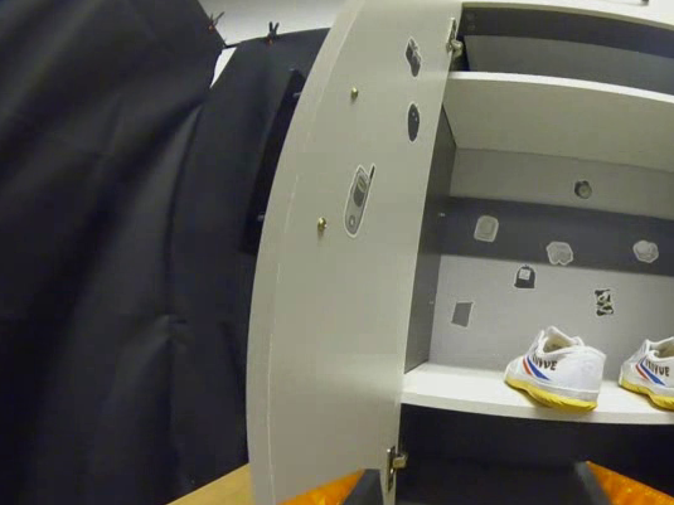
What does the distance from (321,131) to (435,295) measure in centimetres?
52.0

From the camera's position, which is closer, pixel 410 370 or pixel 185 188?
pixel 410 370

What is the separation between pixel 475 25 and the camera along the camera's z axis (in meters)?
0.550

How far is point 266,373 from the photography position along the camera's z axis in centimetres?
19.8

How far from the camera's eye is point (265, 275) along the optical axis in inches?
8.16

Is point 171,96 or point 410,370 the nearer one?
point 410,370

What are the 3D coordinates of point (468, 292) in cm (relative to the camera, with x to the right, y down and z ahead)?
(22.6, 7.9, 67.0)

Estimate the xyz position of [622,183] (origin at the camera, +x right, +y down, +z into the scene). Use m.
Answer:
(0.492, -0.158, 0.577)

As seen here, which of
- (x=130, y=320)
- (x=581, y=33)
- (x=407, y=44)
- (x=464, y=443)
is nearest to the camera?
(x=407, y=44)

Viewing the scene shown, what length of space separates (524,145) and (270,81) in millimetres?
908

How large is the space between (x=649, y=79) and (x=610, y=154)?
19.2cm

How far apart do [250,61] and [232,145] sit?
0.374 metres

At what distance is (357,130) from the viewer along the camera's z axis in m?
0.274

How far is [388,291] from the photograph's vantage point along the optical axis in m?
0.377

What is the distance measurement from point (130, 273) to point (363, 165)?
2.846 ft

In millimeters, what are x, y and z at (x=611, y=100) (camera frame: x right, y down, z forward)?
(350, -256, 425)

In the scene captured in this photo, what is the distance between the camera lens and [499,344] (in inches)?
25.54

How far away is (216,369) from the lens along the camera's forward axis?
3.433ft

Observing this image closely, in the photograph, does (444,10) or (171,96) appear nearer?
(444,10)

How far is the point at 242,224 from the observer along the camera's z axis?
3.714 ft

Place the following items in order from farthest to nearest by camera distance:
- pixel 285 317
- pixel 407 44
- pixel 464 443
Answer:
pixel 464 443 → pixel 407 44 → pixel 285 317

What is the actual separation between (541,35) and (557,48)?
0.042 metres

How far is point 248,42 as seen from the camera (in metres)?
1.252
